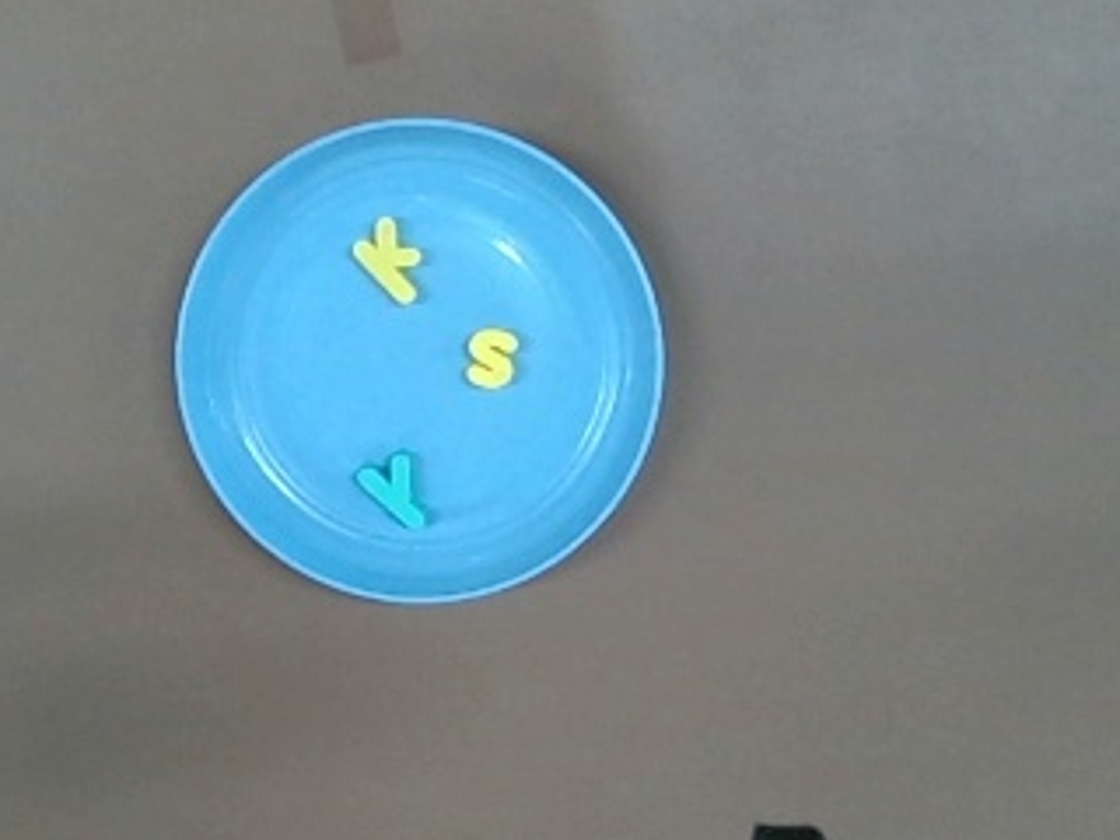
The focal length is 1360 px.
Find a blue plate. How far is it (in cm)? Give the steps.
Pixel: (411, 257)
Edge pixels: (176, 360), (663, 360)
Apparent span = 663 - 176 = 487 px
Actual span ≈ 19.8 cm
Distance from the camera = focal length · actual span / apparent span = 1360 · 19.8 / 487 = 55.3 cm
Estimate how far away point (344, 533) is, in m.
0.569
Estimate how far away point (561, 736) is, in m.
0.584
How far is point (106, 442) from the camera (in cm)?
57.9
